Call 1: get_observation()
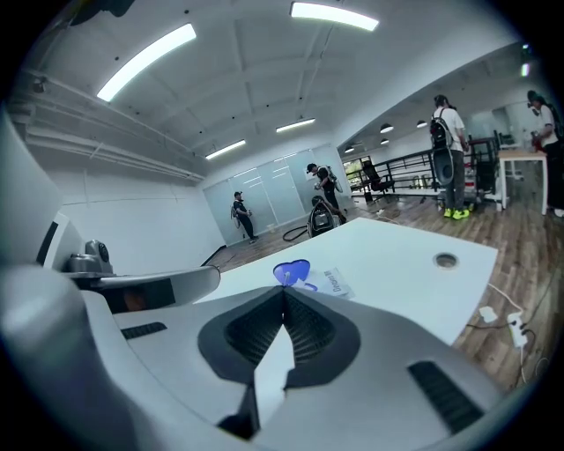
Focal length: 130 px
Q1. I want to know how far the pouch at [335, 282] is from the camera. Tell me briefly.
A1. Roughly 27 cm from the viewpoint.

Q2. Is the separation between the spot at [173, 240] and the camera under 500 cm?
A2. Yes

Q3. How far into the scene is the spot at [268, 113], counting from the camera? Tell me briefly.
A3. 311 cm or so.

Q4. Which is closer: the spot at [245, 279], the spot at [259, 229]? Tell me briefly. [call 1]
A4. The spot at [245, 279], by the look of it.

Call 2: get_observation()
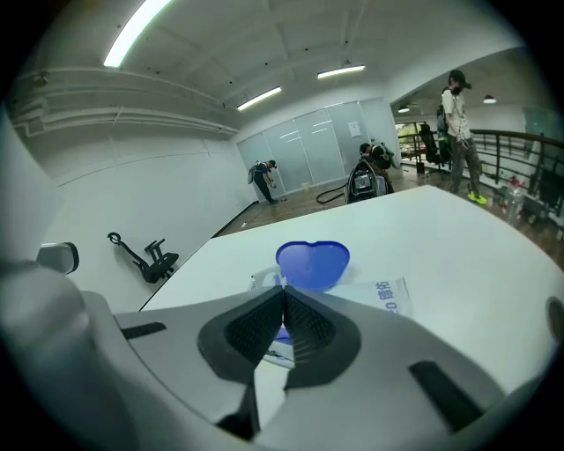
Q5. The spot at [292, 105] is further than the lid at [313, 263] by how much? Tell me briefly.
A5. Estimated 302 cm.

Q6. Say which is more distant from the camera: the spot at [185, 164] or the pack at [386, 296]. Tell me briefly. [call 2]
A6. The spot at [185, 164].

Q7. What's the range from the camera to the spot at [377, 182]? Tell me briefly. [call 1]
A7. 279 cm or so.

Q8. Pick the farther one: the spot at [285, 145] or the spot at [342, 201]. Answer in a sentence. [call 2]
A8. The spot at [285, 145] sits farther back.

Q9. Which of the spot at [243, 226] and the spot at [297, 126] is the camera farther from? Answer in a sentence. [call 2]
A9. I think the spot at [297, 126].

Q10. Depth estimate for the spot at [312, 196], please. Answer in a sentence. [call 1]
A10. I'd estimate 459 cm.

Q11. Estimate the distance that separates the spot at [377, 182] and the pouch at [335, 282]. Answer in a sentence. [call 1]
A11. I'd say 348 cm.

